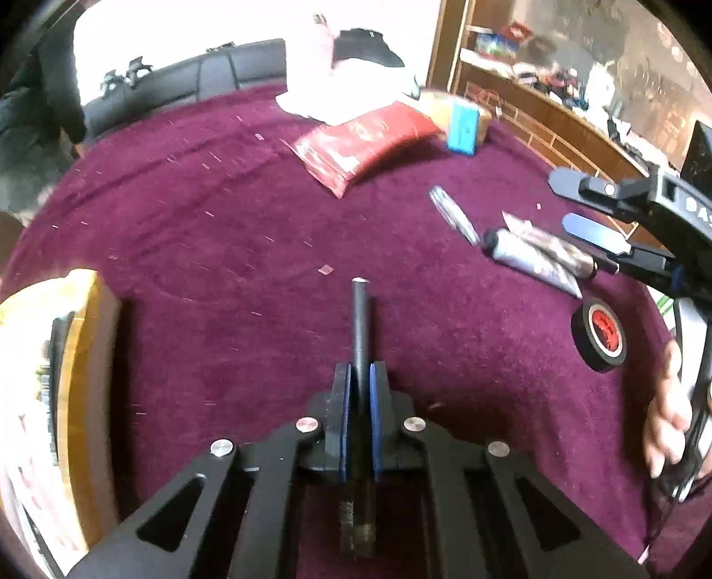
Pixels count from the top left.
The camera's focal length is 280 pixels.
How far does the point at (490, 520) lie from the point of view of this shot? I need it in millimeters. 46 mm
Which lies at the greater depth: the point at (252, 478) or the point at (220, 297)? the point at (220, 297)
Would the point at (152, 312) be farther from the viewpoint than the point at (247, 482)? yes
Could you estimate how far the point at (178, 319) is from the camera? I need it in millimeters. 145 mm
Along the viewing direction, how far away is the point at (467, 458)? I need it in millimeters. 65 mm
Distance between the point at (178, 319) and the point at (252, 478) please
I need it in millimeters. 123 mm
